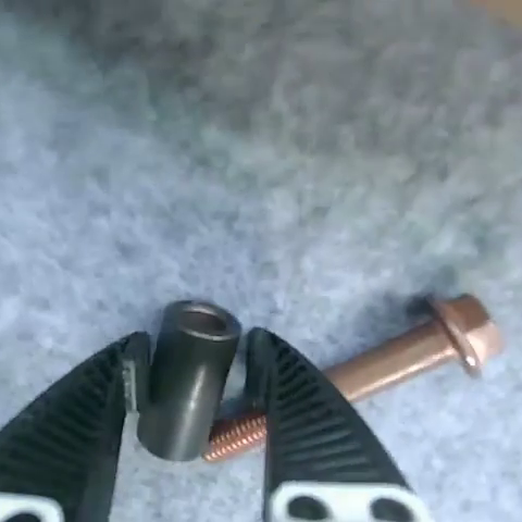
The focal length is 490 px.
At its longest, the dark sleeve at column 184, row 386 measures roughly 4 cm.
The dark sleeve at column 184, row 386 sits 11 cm from the camera.
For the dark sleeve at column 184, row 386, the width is 2 cm.
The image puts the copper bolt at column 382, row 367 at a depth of 11 cm.
